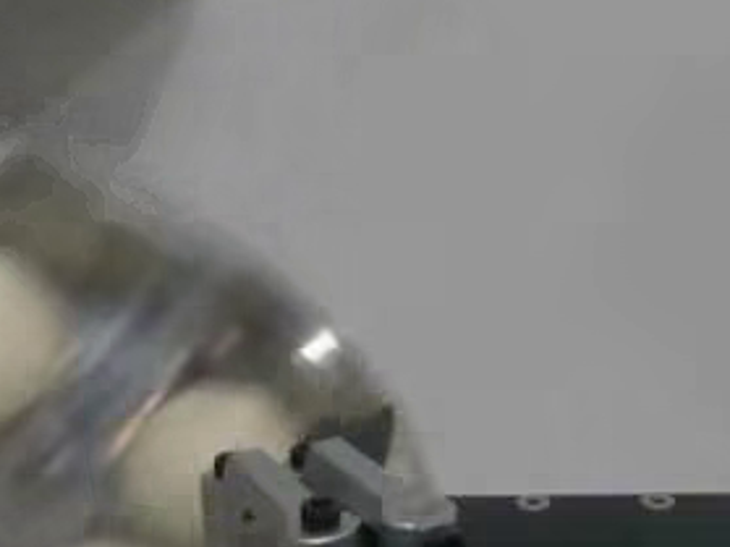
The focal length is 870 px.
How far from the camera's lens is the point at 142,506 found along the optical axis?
37.1 cm

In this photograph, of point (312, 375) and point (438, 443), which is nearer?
point (312, 375)

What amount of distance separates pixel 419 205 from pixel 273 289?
260mm

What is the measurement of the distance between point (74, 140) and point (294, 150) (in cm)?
36.5

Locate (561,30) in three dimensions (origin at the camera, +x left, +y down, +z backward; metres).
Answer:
(-0.137, -0.170, -0.586)

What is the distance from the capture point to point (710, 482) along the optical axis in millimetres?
468

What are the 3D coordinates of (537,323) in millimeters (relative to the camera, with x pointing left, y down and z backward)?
(-114, 33, -566)

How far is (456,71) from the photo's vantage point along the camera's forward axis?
25.55 inches

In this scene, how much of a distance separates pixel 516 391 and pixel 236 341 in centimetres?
22.8

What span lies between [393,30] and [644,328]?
1.106 feet

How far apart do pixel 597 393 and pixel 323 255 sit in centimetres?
27.4

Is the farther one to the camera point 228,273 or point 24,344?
point 228,273

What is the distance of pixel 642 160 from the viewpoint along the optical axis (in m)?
0.525

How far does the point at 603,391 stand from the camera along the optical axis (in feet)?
1.715

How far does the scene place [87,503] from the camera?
0.370m

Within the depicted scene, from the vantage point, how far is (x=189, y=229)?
0.434m

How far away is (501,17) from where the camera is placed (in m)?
0.627

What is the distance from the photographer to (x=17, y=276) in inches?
15.01

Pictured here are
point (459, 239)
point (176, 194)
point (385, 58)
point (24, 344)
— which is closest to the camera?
point (24, 344)

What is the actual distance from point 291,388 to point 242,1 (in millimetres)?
565

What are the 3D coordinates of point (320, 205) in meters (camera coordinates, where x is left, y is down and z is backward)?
(0.033, -0.056, -0.730)

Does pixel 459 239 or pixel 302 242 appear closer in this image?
pixel 459 239

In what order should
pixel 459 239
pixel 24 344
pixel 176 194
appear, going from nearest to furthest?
1. pixel 24 344
2. pixel 459 239
3. pixel 176 194
